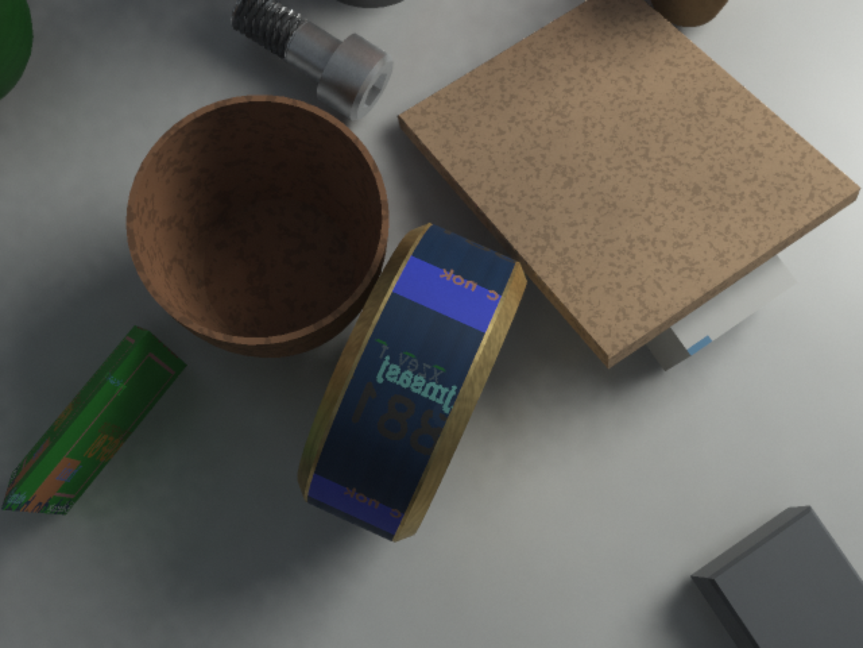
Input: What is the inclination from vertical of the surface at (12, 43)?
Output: 11°
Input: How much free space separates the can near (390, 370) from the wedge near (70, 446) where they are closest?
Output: 52 mm
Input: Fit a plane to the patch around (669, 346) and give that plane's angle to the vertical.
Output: 0°
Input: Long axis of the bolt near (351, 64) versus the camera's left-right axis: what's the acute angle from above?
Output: 33°
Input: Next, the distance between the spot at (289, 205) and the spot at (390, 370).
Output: 109 mm
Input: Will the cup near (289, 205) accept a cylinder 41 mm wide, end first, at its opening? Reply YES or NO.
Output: YES
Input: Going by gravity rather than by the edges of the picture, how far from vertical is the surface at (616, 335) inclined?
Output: 70°
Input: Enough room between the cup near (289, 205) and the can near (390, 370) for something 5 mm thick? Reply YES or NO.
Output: NO
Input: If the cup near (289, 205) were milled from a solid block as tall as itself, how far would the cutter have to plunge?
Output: 56 mm
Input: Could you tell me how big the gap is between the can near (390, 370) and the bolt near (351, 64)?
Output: 57 mm
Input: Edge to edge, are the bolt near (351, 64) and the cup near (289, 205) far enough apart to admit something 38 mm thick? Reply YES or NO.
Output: NO
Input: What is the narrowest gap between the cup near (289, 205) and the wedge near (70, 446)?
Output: 7 mm
